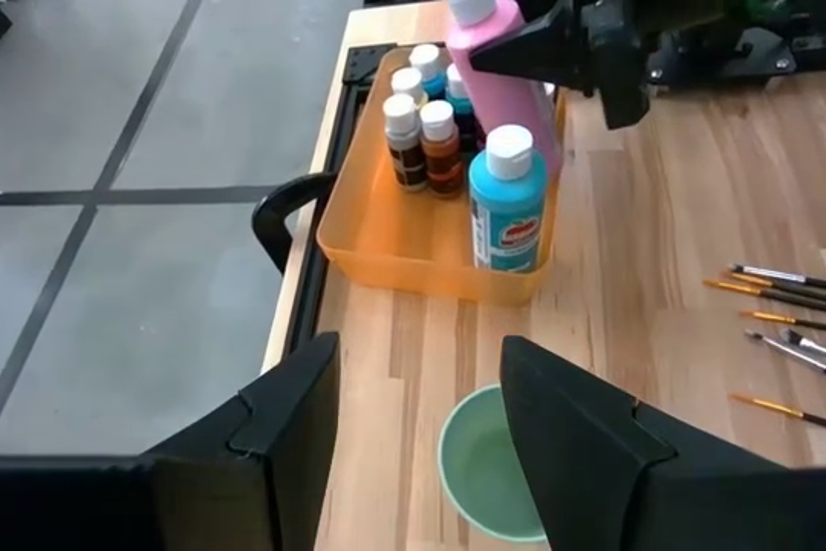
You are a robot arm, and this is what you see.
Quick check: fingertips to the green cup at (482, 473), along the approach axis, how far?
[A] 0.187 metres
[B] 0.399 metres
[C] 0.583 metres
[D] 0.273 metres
A

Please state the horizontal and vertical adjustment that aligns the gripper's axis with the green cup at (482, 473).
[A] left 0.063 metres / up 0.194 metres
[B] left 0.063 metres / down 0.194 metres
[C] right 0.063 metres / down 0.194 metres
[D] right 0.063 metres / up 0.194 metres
C

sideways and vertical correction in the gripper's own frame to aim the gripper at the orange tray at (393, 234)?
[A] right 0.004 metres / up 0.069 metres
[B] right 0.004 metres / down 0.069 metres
B

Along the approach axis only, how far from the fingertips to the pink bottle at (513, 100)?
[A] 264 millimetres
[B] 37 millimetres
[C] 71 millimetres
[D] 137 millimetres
A

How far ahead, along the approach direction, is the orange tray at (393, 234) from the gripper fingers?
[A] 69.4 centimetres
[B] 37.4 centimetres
B

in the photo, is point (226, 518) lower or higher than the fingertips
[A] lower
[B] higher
A

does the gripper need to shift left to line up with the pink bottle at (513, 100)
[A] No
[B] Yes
A

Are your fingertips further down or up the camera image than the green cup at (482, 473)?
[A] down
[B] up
B

